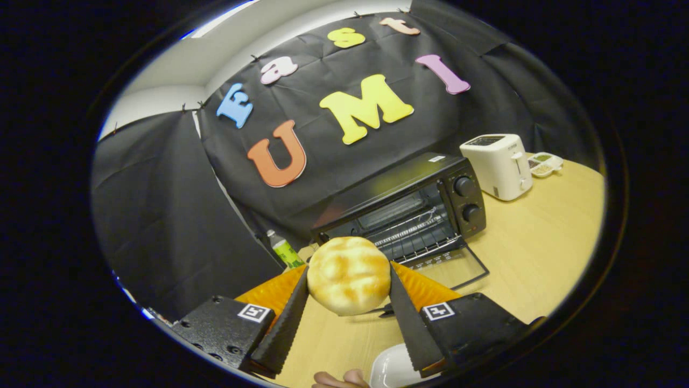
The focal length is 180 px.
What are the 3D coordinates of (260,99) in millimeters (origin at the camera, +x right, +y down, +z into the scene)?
(-494, -653, 741)

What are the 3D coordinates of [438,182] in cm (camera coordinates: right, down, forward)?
(15.2, -3.5, 26.7)

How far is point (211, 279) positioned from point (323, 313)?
2.098ft

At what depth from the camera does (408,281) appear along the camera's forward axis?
0.11m

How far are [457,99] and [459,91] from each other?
2.26 inches

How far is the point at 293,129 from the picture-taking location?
74.9 cm

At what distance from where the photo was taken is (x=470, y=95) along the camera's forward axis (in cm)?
52.0

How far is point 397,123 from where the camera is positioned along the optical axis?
0.64m

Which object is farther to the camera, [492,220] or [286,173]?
[286,173]

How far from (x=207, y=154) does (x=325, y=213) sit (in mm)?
999

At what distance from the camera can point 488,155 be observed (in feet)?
0.96

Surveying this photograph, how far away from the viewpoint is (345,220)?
30.7cm

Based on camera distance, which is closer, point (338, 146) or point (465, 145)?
point (465, 145)

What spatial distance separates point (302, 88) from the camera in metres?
0.70

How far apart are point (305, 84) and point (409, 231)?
0.90 metres

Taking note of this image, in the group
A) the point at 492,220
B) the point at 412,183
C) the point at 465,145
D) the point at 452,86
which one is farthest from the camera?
the point at 452,86

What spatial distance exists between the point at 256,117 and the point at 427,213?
97.0 centimetres

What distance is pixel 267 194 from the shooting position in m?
0.82

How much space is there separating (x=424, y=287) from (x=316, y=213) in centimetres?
71.9

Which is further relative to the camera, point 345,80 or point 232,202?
point 232,202

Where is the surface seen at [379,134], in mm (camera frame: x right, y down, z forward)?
(126, -315, 671)

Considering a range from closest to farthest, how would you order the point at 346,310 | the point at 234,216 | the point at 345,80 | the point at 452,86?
the point at 346,310 < the point at 452,86 < the point at 345,80 < the point at 234,216

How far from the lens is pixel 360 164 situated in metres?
0.70
